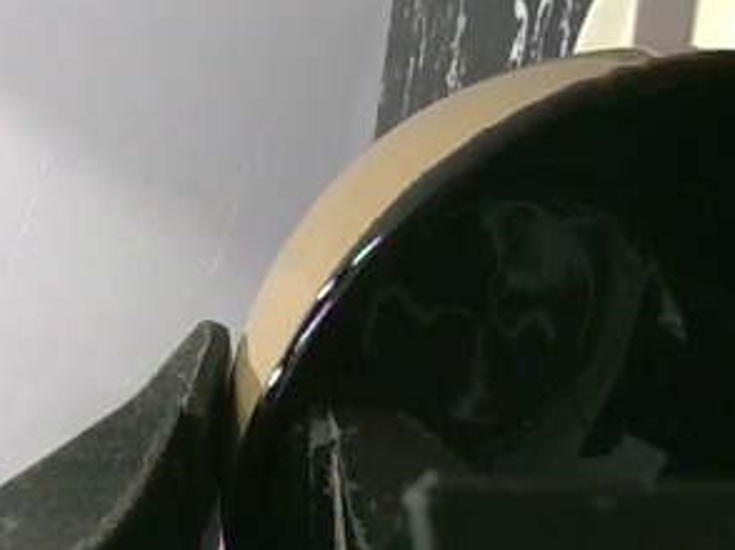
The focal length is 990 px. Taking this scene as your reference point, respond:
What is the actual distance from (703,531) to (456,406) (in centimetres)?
13.8

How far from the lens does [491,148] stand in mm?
113

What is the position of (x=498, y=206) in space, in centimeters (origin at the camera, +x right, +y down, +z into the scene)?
(2.1, -1.1, 16.1)

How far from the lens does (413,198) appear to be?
4.37 inches

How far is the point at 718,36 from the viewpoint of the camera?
0.835ft

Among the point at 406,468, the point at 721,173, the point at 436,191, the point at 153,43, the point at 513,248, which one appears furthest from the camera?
the point at 153,43

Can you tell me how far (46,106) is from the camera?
0.941 metres

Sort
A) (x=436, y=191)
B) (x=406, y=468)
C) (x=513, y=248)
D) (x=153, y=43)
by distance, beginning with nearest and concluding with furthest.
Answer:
(x=406, y=468) → (x=436, y=191) → (x=513, y=248) → (x=153, y=43)

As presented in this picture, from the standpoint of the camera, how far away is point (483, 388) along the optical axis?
171 mm

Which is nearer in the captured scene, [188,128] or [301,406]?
[301,406]

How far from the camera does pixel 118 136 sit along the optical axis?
955mm

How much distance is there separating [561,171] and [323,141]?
0.854 m

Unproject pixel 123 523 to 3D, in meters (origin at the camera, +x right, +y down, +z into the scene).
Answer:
(-0.017, 0.017, 0.069)

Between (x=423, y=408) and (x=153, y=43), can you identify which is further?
(x=153, y=43)

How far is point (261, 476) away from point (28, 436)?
89.2 cm

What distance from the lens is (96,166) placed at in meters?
0.951

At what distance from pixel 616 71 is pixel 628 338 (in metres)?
0.062

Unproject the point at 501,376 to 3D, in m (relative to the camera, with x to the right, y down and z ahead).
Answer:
(0.023, 0.017, 0.171)

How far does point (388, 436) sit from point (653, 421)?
8.4 centimetres

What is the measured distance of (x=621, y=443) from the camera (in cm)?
16.9

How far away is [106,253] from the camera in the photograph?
954 millimetres

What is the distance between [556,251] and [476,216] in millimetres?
14
